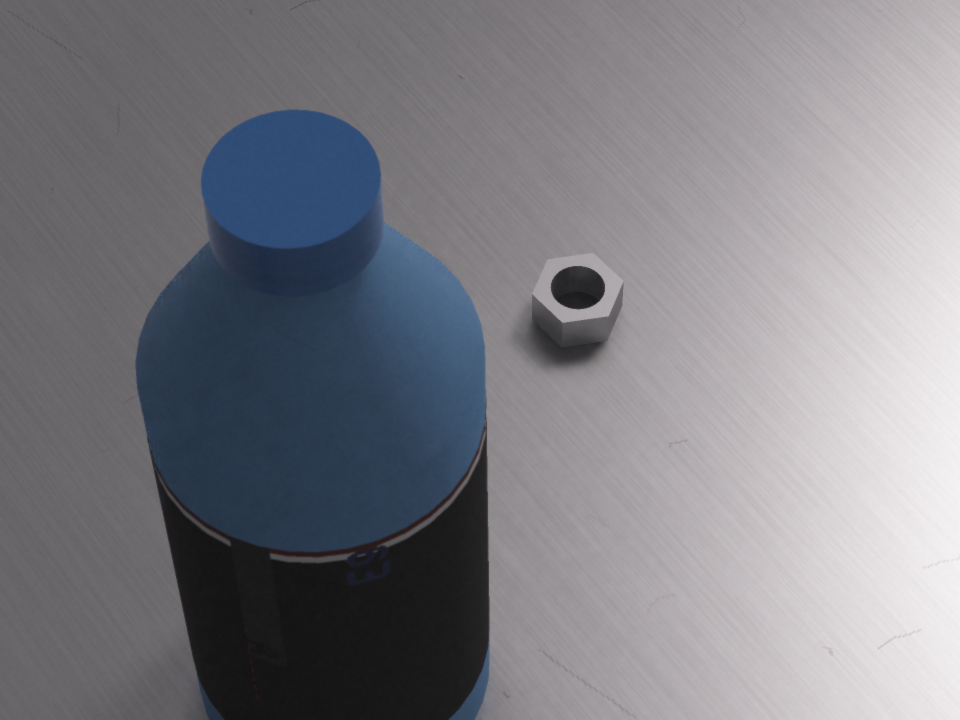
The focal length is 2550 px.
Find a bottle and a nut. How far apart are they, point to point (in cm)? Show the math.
Bottle: pixel (320, 442), depth ≈ 44.3 cm
Nut: pixel (577, 279), depth ≈ 61.5 cm
Offset across the image ≈ 6.1 cm
Depth offset = 61.5 - 44.3 = 17.2 cm
Straight-line distance = √(offset across the image² + depth offset²) = √(6.1² + 17.2²) = 18.2 cm
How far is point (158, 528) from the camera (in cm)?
58.1
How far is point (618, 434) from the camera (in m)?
0.59
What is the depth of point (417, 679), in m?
0.51
